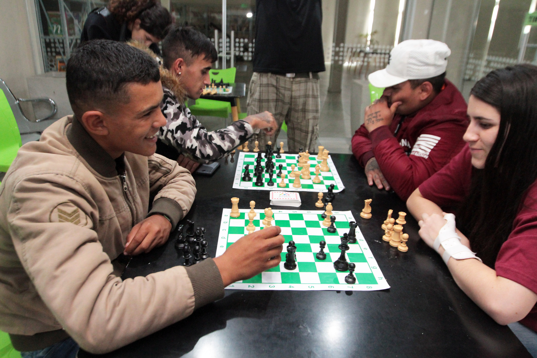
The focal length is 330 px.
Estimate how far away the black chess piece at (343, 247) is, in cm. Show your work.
Opposite edges: (345, 232), (343, 271)
Real size: about 12.6 cm
Size in pixels = sqrt((345 - 343)^2 + (271 - 232)^2) = 39 px
Depth = focal length * real size / size in pixels = 330 * 12.6 / 39 = 106.6 cm
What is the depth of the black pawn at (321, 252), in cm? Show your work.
Opposite edges: (321, 240), (321, 259)
Real size: about 6.6 cm
Size in pixels = 259 - 240 = 19 px
Depth = focal length * real size / size in pixels = 330 * 6.6 / 19 = 114.6 cm
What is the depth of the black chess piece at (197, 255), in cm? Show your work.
Opposite edges: (196, 245), (196, 263)
Real size: about 5.9 cm
Size in pixels = 263 - 245 = 18 px
Depth = focal length * real size / size in pixels = 330 * 5.9 / 18 = 108.2 cm
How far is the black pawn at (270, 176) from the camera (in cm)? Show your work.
Opposite edges: (270, 168), (270, 186)
Real size: about 8.9 cm
Size in pixels = 186 - 168 = 18 px
Depth = focal length * real size / size in pixels = 330 * 8.9 / 18 = 163.2 cm
